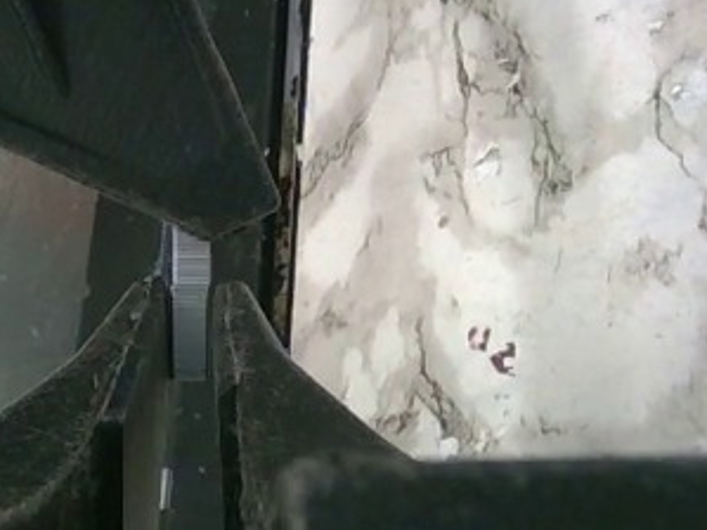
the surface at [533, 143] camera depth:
0.31 metres
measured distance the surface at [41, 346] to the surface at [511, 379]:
0.28 metres
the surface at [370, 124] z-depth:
0.36 metres
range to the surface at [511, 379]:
0.30 metres
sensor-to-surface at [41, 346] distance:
0.48 metres
